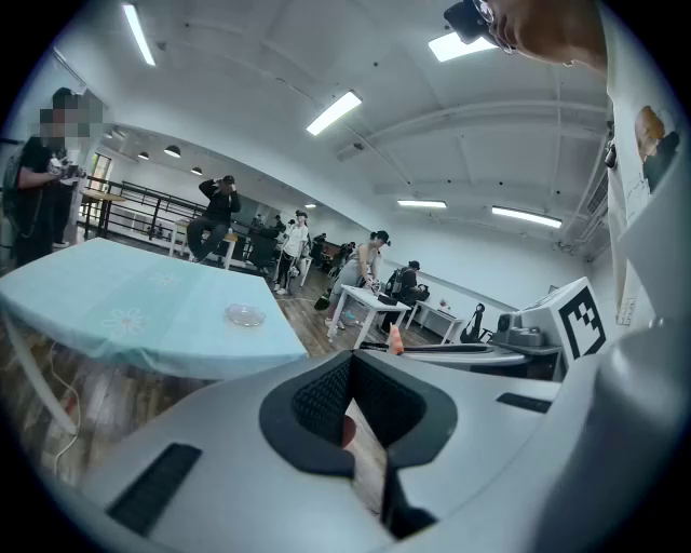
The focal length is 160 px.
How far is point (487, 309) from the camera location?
2.86 meters

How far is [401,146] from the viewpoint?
2.31 meters

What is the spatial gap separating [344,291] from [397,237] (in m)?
3.42

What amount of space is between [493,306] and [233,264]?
18.074 ft

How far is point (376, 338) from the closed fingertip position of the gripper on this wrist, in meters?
2.59

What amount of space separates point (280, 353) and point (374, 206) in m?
4.58

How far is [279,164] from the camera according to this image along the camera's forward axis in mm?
2696

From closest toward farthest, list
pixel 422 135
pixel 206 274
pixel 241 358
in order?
pixel 241 358 → pixel 206 274 → pixel 422 135

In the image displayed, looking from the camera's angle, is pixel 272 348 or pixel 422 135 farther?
pixel 422 135

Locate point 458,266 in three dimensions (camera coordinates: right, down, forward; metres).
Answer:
(2.658, -0.198, 3.421)

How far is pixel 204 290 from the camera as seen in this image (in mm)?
606

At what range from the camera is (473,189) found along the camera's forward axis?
7.744 feet

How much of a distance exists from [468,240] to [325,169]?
3693mm

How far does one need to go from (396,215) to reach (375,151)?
2.80 m

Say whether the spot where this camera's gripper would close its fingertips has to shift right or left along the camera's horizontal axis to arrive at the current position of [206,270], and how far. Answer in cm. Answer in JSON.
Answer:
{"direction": "left", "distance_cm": 82.0}

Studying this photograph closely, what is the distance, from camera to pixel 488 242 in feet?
9.77

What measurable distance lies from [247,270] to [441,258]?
4.41m

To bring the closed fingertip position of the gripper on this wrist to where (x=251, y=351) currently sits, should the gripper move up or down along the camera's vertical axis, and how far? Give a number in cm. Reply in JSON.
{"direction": "down", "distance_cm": 18.5}

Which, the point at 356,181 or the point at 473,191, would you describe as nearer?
the point at 473,191

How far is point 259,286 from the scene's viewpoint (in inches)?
36.38

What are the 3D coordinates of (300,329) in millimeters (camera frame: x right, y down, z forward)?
(-563, 690, 1930)

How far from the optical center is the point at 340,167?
11.229 feet

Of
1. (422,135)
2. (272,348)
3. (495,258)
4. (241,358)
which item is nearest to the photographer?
(241,358)

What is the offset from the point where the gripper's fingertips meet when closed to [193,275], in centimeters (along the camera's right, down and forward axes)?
(-78.7, -4.6, 54.7)

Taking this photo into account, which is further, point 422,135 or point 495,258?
point 495,258

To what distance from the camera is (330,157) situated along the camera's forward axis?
3179mm

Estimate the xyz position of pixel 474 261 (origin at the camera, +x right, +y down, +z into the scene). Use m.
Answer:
(2.946, -0.291, 3.176)
